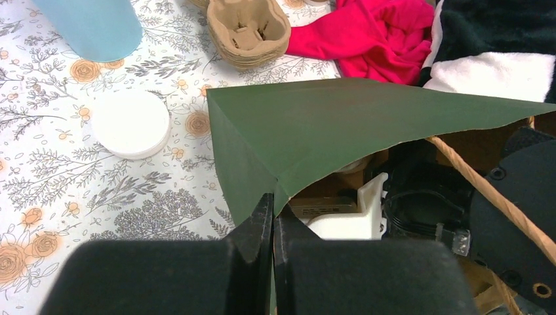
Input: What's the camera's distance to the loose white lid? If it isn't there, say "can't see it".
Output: 37 centimetres.
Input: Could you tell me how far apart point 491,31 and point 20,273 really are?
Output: 66 centimetres.
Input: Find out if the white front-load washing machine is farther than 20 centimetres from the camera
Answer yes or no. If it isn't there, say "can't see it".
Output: can't see it
